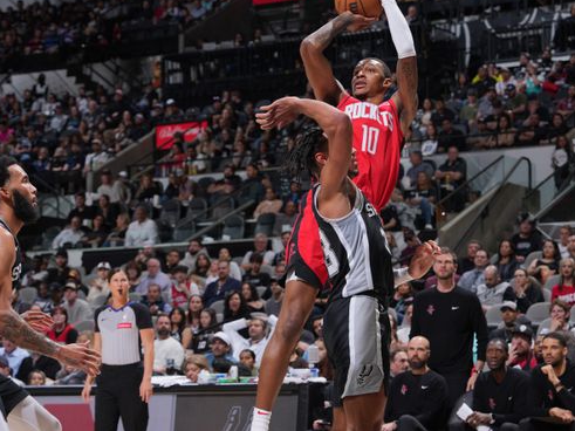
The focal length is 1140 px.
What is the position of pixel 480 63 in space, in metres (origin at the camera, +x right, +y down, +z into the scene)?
(4.06, -3.19, 23.85)

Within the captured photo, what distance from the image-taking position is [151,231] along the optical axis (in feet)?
66.0

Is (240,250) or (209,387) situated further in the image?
(240,250)

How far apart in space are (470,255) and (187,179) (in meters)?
7.91

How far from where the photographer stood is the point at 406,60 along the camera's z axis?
6359mm

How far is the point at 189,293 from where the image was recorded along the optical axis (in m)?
16.6

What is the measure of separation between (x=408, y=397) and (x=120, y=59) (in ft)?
78.2

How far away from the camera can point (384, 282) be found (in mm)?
5691

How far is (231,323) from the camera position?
47.8ft

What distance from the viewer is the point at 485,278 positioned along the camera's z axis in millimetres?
14359

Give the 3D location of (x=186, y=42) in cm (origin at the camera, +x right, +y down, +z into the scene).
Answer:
(-269, -461, 3063)

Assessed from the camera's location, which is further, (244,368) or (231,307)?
(231,307)

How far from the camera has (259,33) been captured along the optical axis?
28.8 metres

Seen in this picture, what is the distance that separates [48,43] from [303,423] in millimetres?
24835

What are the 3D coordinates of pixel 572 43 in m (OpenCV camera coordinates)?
(5.77, -3.48, 22.95)

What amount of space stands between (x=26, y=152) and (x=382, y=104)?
22.2m

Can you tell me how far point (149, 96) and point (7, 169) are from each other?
22.8m

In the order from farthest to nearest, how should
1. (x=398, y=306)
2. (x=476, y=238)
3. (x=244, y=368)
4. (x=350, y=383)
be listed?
(x=476, y=238), (x=398, y=306), (x=244, y=368), (x=350, y=383)

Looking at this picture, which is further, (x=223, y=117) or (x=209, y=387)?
(x=223, y=117)

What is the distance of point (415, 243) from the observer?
15638 millimetres

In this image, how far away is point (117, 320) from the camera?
32.4 ft

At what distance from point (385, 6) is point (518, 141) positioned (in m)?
13.9

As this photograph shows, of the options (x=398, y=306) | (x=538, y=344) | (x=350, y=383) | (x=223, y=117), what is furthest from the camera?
(x=223, y=117)
